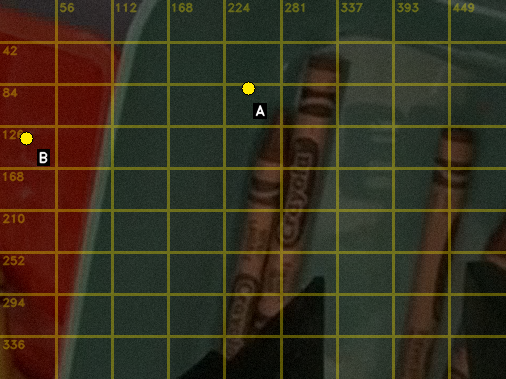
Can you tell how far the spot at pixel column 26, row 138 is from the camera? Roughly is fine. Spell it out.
twenty centimetres

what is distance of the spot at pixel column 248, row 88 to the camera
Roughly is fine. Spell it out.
sixteen centimetres

